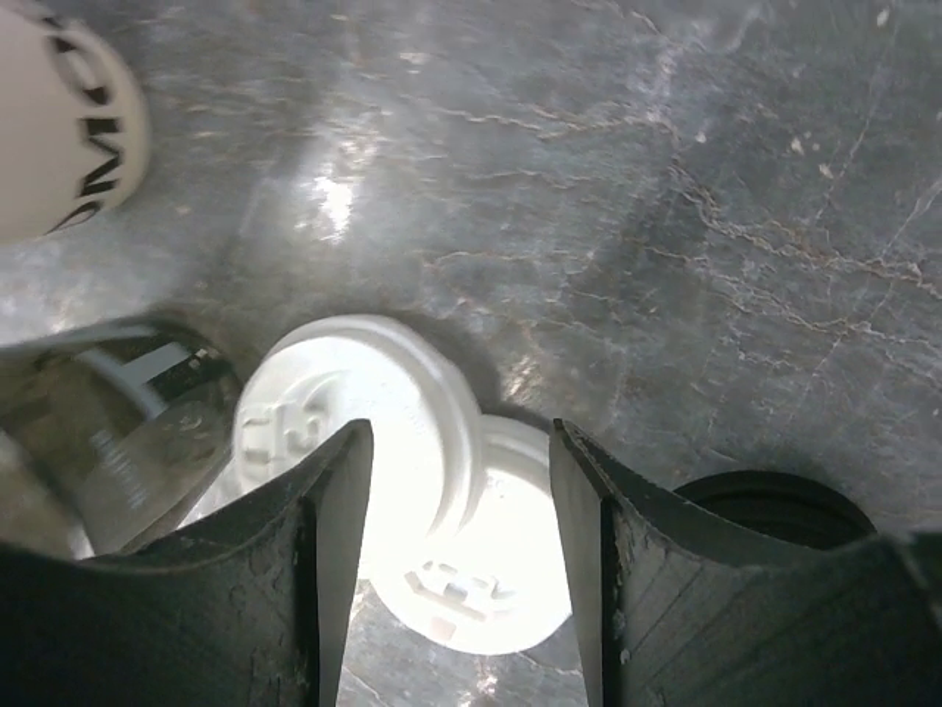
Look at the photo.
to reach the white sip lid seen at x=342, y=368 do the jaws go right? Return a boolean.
false
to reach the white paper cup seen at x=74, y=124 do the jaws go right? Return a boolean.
false
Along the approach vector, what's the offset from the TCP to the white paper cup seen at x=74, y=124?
about 0.068 m
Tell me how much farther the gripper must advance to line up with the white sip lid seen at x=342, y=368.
about 0.034 m
